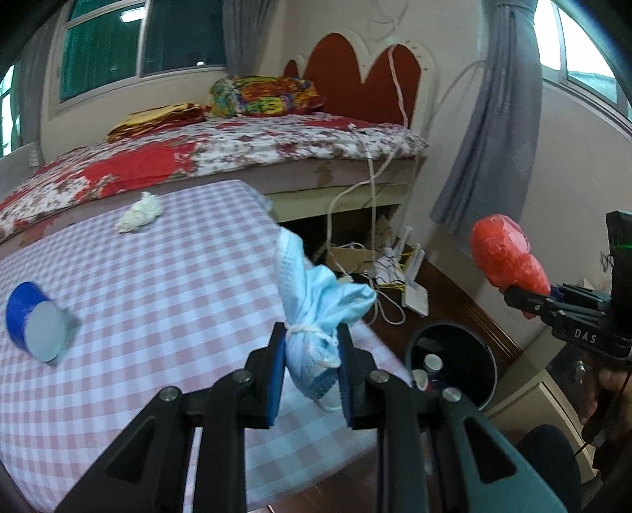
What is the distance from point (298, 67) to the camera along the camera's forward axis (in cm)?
127.0

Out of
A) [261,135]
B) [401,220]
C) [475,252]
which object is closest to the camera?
[475,252]

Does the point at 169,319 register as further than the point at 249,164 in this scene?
No

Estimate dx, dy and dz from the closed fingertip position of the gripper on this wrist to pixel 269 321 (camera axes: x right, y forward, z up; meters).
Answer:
(-0.037, 0.088, -0.014)

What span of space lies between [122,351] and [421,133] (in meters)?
1.044

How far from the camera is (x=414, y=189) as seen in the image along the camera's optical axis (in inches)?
36.33

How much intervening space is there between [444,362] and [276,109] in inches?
54.17

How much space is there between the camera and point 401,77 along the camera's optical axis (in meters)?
0.697

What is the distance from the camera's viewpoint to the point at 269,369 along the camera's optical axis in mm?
84

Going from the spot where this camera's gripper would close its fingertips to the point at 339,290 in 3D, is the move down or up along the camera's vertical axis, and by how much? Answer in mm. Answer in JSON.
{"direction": "up", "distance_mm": 24}

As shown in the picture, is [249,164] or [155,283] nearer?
[155,283]

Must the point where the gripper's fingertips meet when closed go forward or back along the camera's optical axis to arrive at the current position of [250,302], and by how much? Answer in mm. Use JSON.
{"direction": "forward", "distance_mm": 104}

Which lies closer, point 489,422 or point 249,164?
point 489,422

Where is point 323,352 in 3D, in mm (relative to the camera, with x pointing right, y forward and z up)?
(6, 100, -36)

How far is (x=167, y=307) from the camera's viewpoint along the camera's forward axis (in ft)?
0.718

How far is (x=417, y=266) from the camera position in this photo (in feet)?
2.816

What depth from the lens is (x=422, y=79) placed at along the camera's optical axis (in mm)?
630

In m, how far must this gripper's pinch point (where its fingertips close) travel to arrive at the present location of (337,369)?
0.038

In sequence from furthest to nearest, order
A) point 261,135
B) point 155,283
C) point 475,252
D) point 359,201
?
point 359,201, point 261,135, point 155,283, point 475,252

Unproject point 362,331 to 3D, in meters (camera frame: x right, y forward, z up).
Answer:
(0.050, 0.216, -0.058)

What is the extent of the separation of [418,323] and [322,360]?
31.80 inches

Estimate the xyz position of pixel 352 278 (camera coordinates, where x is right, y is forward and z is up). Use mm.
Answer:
(169, 917, -33)

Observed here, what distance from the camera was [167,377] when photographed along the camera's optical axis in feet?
0.533

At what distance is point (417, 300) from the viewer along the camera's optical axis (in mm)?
827

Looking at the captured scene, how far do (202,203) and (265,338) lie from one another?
31.2cm

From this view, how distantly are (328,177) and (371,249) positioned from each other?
400 millimetres

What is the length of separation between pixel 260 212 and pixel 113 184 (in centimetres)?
37.0
